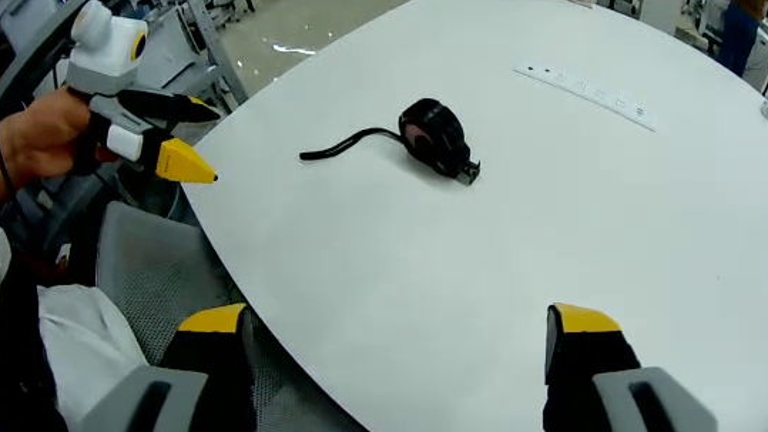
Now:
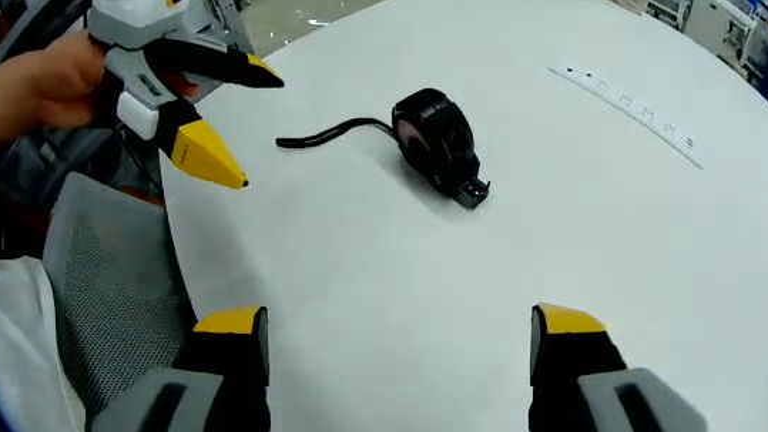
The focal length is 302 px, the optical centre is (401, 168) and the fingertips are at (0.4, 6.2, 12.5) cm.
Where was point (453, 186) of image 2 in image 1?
[453, 168]
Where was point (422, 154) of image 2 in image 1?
[427, 148]
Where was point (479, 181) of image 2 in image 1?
[471, 162]
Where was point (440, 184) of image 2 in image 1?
[443, 168]
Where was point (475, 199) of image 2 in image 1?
[470, 176]
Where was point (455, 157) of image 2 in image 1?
[453, 146]
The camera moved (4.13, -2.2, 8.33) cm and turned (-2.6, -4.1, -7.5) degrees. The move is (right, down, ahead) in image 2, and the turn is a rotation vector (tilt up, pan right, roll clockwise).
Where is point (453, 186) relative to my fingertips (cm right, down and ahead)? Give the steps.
Match in image 1: (453, 168)
Lens distortion: small
With the camera's turn undone = (453, 168) rotated by (2.6, 4.1, 7.5) degrees = (476, 163)
Disparity in x = 476 − 453 = 23 px
Pixels from centre = 476 − 401 = 75 px
Depth = (focal length × move right − pixels from centre × move ahead) ÷ disparity = (302 × 4.13 − 75 × 8.33) ÷ 23 = (1247.26 − 624.75) ÷ 23 = 622.51 ÷ 23 = 27.1 cm
Right of the camera = (x − centre x) × depth ÷ focal length = (453 − 401) × 27.1 ÷ 302 = 4.7 cm
Down from the camera = (y − centre y) × depth ÷ focal length = (186 − 168) × 27.1 ÷ 302 = 1.6 cm
From the fingertips = (right, down, depth) − fingertips = (4.7, 1.6, 27.1) − (0.4, 6.2, 12.5) = (4.3, -4.6, 14.6) cm
Between the fingers? no
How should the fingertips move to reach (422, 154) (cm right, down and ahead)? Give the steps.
Match in image 1: (427, 148)
Lens distortion: small
With the camera's turn undone = (427, 148) rotated by (2.6, 4.1, 7.5) degrees = (452, 139)
Disparity in x = 452 − 422 = 30 px
Pixels from centre = 452 − 401 = 51 px
Depth = (focal length × move right − pixels from centre × move ahead) ÷ disparity = (302 × 4.13 − 51 × 8.33) ÷ 30 = (1247.26 − 424.83) ÷ 30 = 822.43 ÷ 30 = 27.4 cm
Right of the camera = (x − centre x) × depth ÷ focal length = (422 − 401) × 27.4 ÷ 302 = 1.9 cm
Down from the camera = (y − centre y) × depth ÷ focal length = (154 − 168) × 27.4 ÷ 302 = -1.3 cm
From the fingertips = (right, down, depth) − fingertips = (1.9, -1.3, 27.4) − (0.4, 6.2, 12.5) = (1.5, -7.5, 14.9) cm
Between the fingers? no
